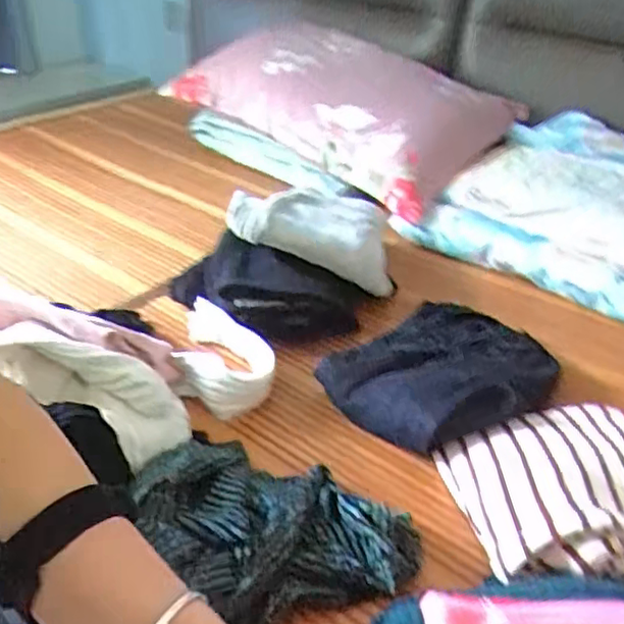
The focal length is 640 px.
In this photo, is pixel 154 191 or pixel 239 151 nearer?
pixel 154 191

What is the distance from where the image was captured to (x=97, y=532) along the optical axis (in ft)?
1.018

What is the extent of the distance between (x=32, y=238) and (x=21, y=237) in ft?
0.061

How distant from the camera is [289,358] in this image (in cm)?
86.0

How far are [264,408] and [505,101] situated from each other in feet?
2.703

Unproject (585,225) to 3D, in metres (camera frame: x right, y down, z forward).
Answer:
(0.480, -0.151, 1.114)

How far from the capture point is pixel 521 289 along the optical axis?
105.0cm

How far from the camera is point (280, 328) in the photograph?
0.928 m

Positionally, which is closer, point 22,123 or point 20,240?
point 20,240

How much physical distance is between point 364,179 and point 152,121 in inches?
27.78

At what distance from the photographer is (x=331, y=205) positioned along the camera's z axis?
1065mm

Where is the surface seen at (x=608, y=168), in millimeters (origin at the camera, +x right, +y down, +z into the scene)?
(547, -265, 1174)

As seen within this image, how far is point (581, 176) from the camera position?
117.2 centimetres

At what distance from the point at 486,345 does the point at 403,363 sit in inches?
5.22

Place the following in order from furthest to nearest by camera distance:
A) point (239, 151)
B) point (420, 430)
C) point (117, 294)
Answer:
point (239, 151), point (117, 294), point (420, 430)

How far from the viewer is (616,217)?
3.617 ft

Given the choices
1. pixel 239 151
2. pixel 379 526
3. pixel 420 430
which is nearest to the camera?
pixel 379 526

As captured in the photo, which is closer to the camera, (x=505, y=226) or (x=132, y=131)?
(x=505, y=226)

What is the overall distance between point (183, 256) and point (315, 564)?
652mm

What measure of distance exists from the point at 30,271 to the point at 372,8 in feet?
3.122

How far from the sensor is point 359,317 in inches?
40.62

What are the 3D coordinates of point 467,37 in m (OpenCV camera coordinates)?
(0.365, -0.645, 1.491)

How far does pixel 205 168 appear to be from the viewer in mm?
1471
